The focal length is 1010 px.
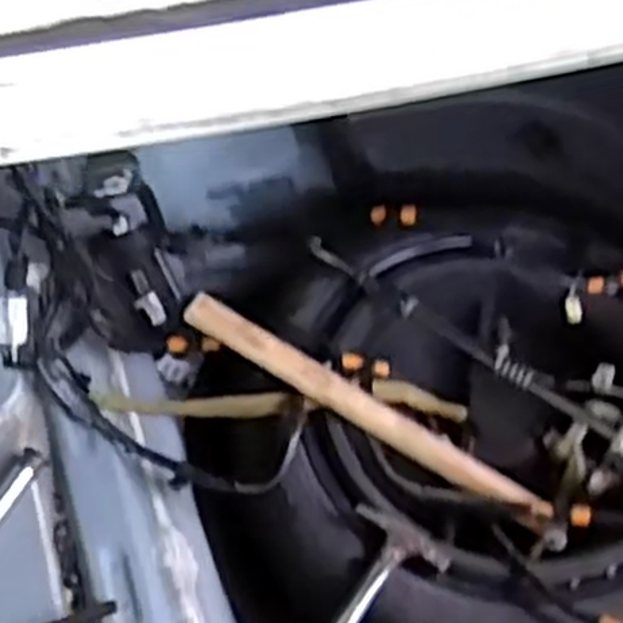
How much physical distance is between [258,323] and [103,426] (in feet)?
0.646

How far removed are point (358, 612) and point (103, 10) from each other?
59.2 cm

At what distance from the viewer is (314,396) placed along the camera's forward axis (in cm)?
102.3

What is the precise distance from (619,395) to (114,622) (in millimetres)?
563

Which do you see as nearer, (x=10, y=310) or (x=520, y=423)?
(x=10, y=310)

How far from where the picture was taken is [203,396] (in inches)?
42.53

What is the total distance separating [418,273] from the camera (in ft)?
3.946

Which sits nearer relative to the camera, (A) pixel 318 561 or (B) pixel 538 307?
(A) pixel 318 561

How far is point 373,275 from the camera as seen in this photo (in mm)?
1133

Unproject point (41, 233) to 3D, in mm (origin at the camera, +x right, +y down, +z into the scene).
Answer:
(-264, -76, 986)

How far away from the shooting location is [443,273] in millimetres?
1199

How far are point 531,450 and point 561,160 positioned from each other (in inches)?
15.45

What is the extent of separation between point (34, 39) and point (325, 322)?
62.5cm

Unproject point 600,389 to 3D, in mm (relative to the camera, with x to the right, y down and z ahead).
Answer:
(299, 82, 1045)

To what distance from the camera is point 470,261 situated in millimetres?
1191

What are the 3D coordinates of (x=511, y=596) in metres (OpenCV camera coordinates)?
(0.188, 0.269, 0.939)

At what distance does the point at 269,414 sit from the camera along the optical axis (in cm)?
102.6

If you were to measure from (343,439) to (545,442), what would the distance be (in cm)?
23.0

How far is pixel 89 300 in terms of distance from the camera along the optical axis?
3.377 ft

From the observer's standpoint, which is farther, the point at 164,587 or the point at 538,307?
the point at 538,307

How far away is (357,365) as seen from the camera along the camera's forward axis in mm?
1064
